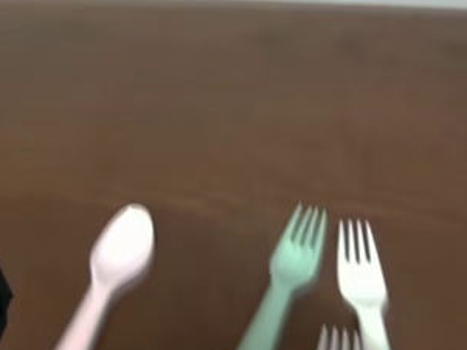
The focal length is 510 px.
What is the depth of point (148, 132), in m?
0.399
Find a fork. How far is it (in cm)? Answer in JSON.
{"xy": [359, 262], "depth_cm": 29.1}
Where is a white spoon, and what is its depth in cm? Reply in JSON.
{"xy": [124, 247], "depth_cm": 29.8}
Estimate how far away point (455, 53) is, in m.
0.505
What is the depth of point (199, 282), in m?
0.284
